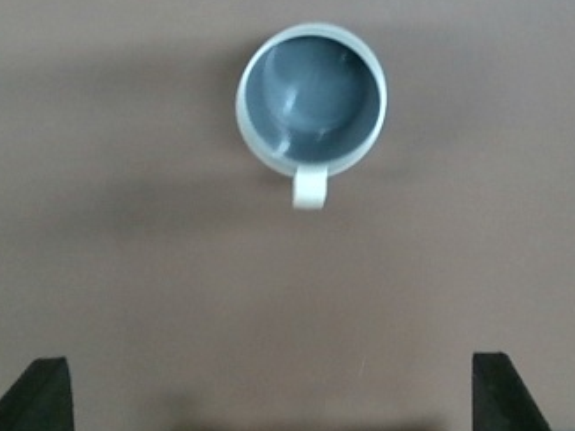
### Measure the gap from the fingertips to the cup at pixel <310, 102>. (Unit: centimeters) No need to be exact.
around 31 centimeters

